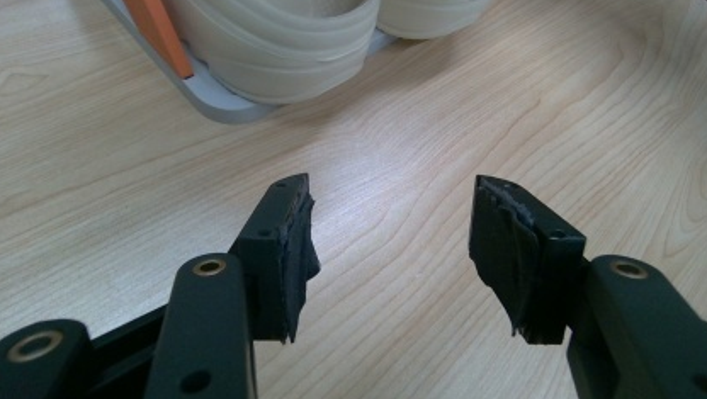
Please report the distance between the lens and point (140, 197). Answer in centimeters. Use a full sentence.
From where the picture was taken, point (140, 197) is about 16.6 centimetres away.
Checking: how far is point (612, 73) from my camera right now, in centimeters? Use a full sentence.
Looking through the camera, point (612, 73) is about 30.4 centimetres away.
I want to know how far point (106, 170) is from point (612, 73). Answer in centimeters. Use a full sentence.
The actual distance between point (106, 170) and point (612, 73) is close to 36.7 centimetres.
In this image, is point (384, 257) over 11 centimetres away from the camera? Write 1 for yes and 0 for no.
1
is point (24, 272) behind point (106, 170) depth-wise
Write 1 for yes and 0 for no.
0
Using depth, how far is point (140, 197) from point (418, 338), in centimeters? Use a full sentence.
A straight line from point (140, 197) to point (418, 338) would be 14.3 centimetres long.
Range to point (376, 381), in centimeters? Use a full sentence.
Along the camera's viewing axis, point (376, 381) is 15.9 centimetres out.
